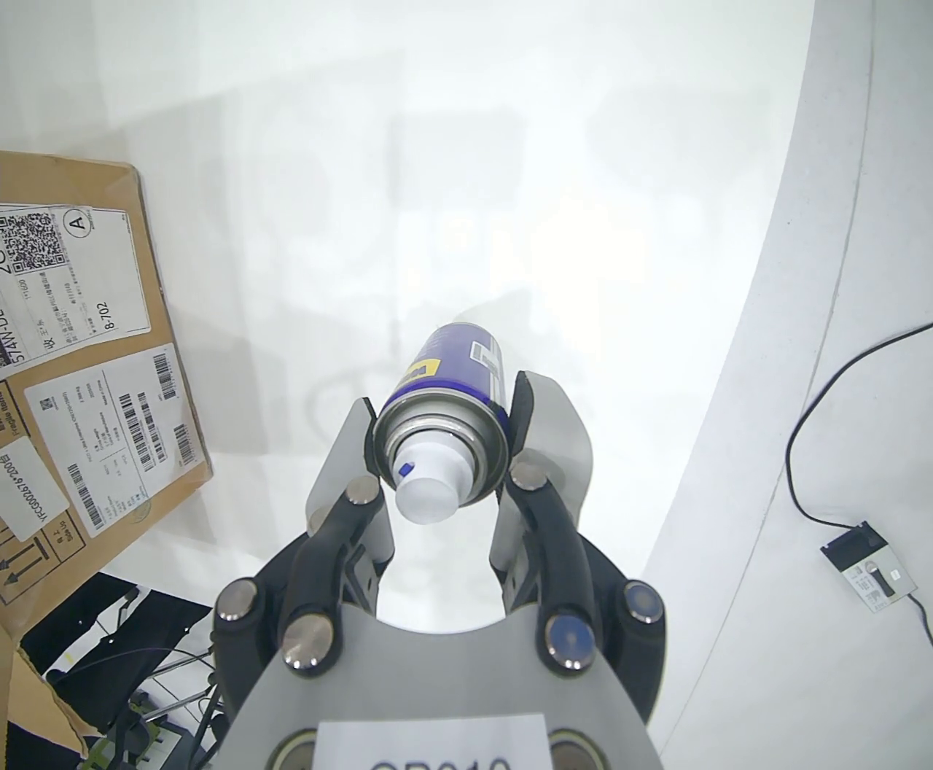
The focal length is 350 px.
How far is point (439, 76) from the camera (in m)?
0.161
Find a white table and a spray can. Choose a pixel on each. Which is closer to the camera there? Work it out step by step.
White table: pixel (510, 182), depth ≈ 17.3 cm
Spray can: pixel (457, 364), depth ≈ 11.9 cm
Comparison: 11.9 < 17.3
Closer: spray can
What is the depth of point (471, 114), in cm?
16.5
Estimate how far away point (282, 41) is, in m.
0.166
